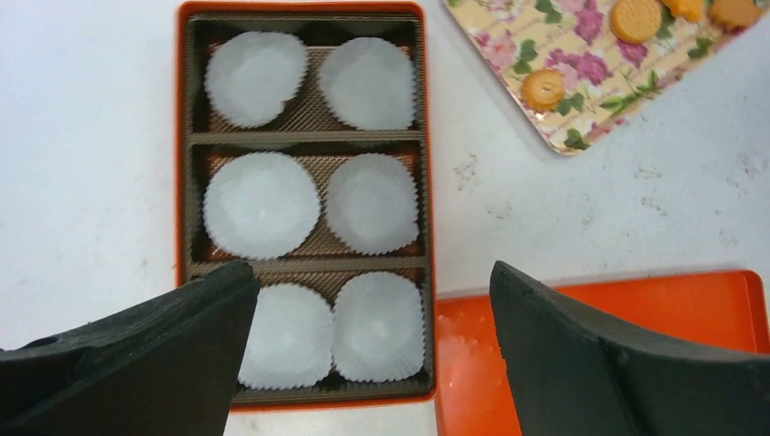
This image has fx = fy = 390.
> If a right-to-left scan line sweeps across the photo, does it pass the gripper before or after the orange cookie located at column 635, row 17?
after
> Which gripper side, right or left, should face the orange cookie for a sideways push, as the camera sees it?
right
